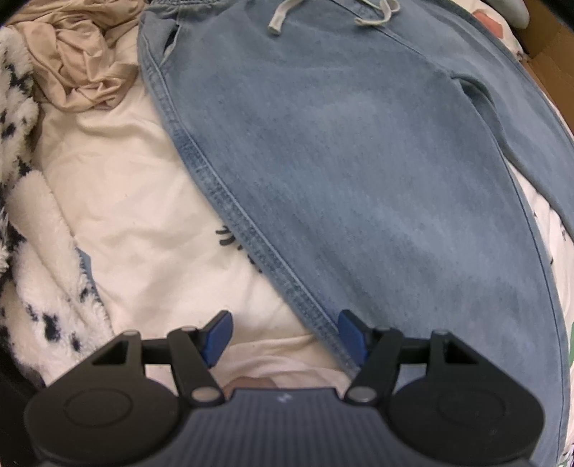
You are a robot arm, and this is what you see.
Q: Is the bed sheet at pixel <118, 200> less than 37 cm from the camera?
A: yes
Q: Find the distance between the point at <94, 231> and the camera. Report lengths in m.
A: 0.161 m
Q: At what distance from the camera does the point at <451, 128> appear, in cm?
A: 19.1 cm
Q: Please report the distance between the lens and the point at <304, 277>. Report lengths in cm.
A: 16.4 cm
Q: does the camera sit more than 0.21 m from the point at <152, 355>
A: no
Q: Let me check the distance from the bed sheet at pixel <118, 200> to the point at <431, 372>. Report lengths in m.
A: 0.211 m
